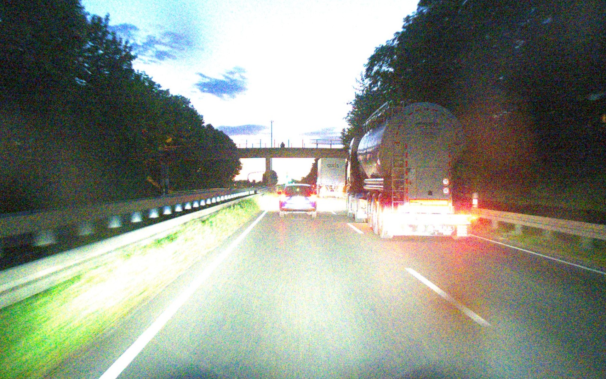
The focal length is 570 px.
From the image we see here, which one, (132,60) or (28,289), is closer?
(28,289)

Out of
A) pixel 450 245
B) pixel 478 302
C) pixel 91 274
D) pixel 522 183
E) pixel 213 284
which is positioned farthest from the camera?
pixel 522 183

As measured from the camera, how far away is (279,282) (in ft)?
28.3

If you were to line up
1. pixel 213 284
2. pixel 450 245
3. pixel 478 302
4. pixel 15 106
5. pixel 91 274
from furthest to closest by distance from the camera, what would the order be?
1. pixel 15 106
2. pixel 450 245
3. pixel 213 284
4. pixel 478 302
5. pixel 91 274

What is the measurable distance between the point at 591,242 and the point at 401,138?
529 cm

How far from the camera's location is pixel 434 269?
10167 mm

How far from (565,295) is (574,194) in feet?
53.9

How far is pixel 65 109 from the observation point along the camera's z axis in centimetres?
3387

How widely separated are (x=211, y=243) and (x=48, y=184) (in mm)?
32511

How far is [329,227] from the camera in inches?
765

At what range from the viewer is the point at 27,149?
36093mm

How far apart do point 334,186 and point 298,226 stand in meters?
38.9

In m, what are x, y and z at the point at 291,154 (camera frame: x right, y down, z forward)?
(-1.52, -4.38, 74.49)

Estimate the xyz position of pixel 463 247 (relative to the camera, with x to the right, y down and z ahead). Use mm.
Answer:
(3871, 1337, 13779)

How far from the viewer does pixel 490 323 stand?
626 cm

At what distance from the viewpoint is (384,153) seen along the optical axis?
54.4 ft

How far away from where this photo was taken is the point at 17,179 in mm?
36833

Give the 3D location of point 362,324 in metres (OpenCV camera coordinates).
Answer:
(0.64, 1.39, 6.17)

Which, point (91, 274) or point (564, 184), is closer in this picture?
point (91, 274)

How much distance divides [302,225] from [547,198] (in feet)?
34.9

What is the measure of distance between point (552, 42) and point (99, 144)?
3436 cm

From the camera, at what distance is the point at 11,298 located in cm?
495

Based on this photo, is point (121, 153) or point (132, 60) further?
point (121, 153)
